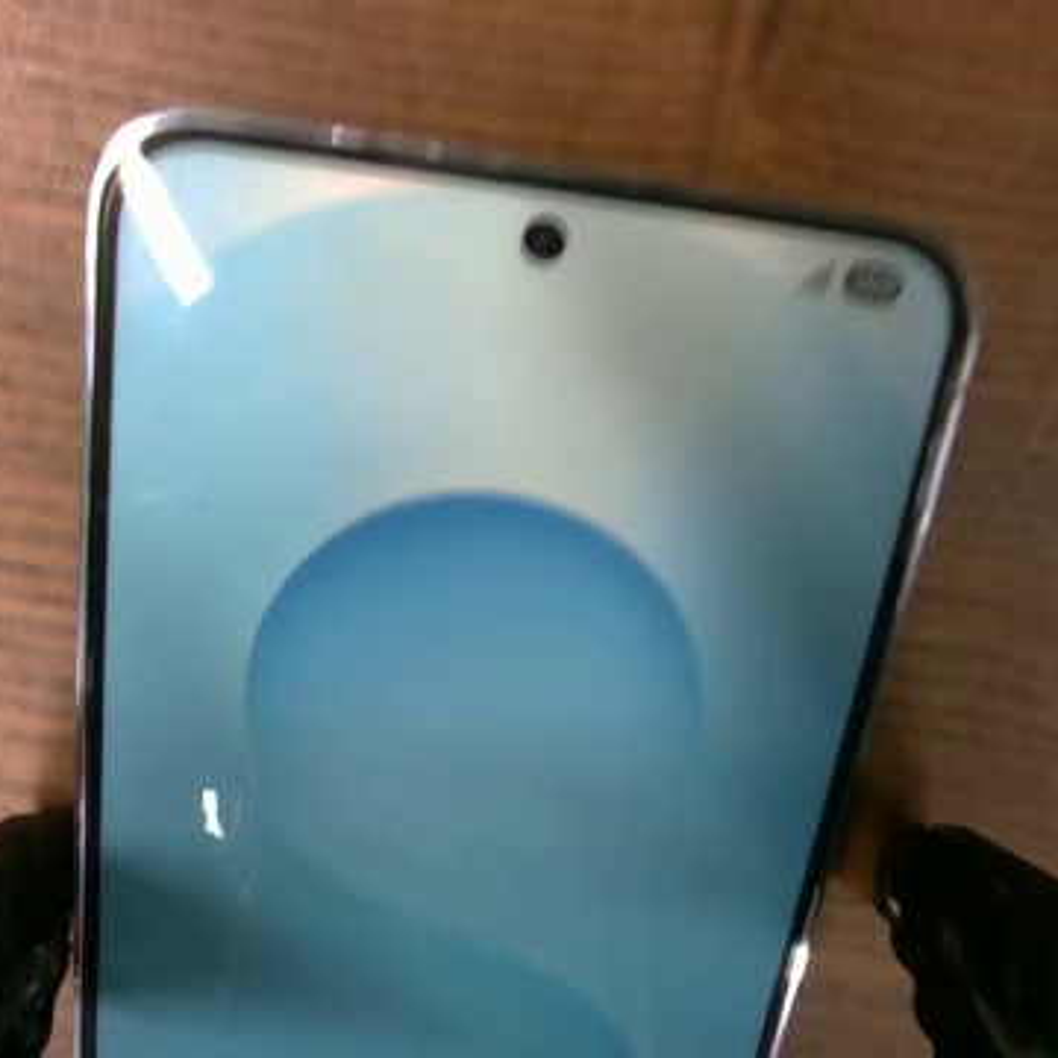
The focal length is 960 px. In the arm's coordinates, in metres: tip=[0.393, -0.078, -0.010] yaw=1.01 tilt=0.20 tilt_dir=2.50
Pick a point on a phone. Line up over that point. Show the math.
Phone: pixel (527, 412)
Going straight down, the gripper lands at: (488, 868)
Offset right in the image ≈ 0.003 m
Offset up in the image ≈ 0.047 m
Image right, in the arm's axes = (cos(yaw), sin(yaw)) = (cos(1.01), sin(1.01)) = (0.532, 0.847)
Image up, in the arm's axes = (-sin(yaw), cos(yaw)) = (-0.847, 0.532)
Move = offset right × image right + offset up × image up = 0.003 × (0.532, 0.847) + 0.047 × (-0.847, 0.532) = (-0.038, 0.028) m
Goal = tip + move = (0.393, -0.078) + (-0.038, 0.028) = (0.355, -0.050) m
Distance to move = √((-0.038)² + 0.028²) = 0.047 m
Lined up before moving (within 0.02 m)? 0.047 ≥ 0.02, so no
